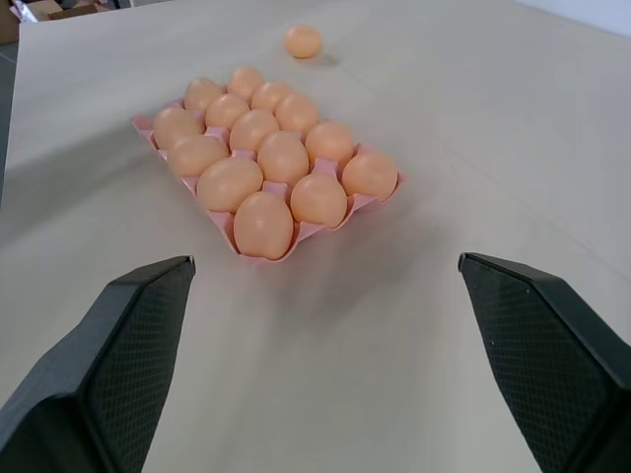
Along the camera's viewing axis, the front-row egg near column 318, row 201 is 26.4cm out.
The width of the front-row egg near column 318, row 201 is 3.8cm.
